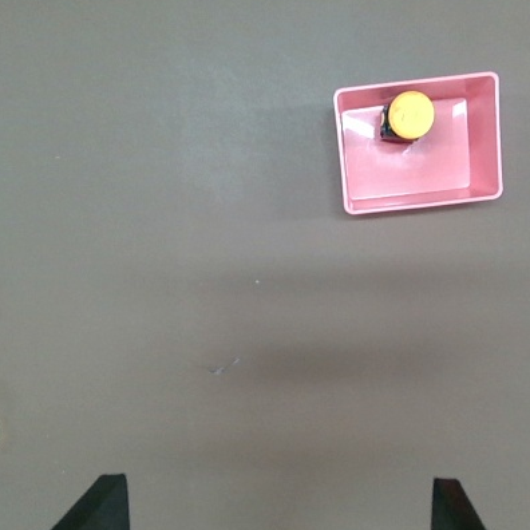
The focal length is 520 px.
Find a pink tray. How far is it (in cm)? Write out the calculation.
Location: (451, 167)
Edges: (340, 152), (498, 135)
Size in the image = √((498 - 340)² + (152 - 135)²) = 159 px
Actual size ≈ 15.2 cm
Depth = focal length × actual size / size in the image = 520 × 15.2 / 159 = 49.7 cm
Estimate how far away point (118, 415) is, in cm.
58.5
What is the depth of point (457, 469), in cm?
60.6
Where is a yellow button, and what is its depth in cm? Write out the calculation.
Location: (412, 110)
Edges: (411, 91), (411, 139)
Size in the image = 139 - 91 = 48 px
Actual size ≈ 4.0 cm
Depth = focal length × actual size / size in the image = 520 × 4.0 / 48 = 43.3 cm
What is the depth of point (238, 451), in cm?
59.8
